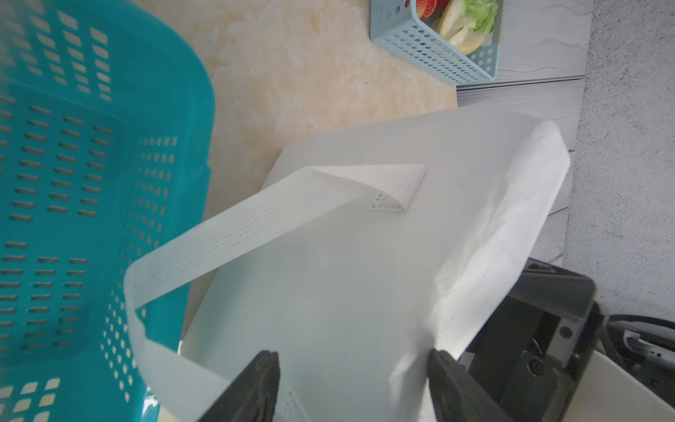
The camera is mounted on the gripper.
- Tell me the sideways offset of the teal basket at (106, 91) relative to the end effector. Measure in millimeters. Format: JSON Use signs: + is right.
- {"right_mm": -165}
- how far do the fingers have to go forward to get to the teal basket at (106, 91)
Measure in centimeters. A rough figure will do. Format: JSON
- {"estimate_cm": 12}
